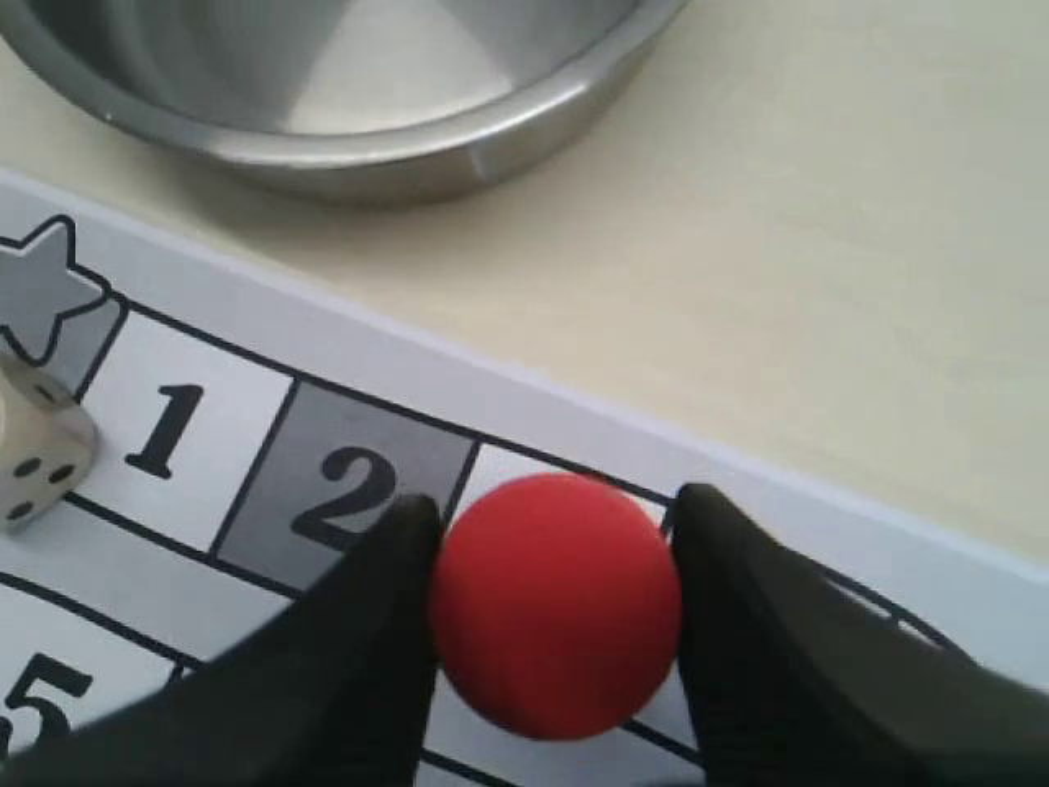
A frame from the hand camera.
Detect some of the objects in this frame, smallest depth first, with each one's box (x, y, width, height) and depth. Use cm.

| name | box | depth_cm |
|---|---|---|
| white paper game board | [0, 174, 1049, 613] | 18.8 |
| metal bowl | [0, 0, 687, 203] | 21.1 |

